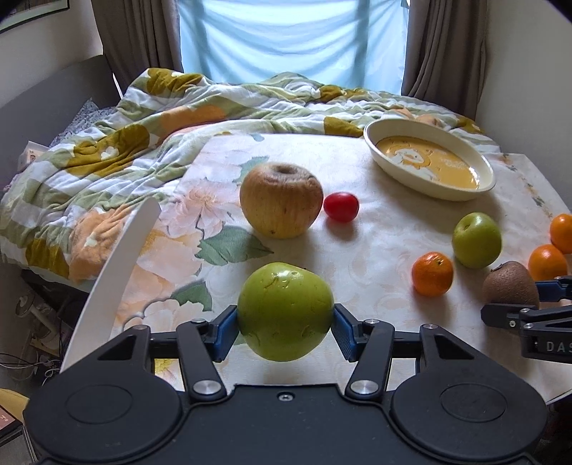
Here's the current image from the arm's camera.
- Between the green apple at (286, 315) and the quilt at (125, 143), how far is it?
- About 90.4 centimetres
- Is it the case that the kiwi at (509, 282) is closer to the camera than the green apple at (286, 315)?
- No
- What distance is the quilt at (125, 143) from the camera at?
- About 73.0 centimetres
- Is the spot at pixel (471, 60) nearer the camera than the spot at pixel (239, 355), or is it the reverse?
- The spot at pixel (239, 355)
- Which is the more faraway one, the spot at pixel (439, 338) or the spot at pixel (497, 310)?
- The spot at pixel (497, 310)
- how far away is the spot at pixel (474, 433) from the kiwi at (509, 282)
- About 18.2 centimetres
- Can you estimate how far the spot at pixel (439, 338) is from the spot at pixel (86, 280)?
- About 69.5 centimetres
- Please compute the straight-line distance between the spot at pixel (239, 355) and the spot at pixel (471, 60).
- About 161.3 centimetres
